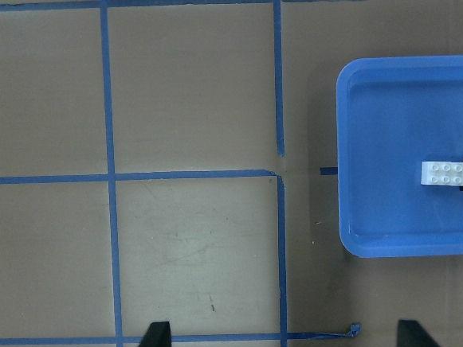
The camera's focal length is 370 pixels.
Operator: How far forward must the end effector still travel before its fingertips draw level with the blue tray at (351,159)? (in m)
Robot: 0.374 m
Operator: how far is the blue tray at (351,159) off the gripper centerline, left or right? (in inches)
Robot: right 4.6 in
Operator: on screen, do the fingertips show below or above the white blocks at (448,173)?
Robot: below
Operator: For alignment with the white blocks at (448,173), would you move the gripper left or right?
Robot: right
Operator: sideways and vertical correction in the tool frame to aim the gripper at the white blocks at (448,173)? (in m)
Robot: right 0.246 m, up 0.045 m
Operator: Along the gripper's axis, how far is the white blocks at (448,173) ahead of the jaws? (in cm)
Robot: 35.4 cm
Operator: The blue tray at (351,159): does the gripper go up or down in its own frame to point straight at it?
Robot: up
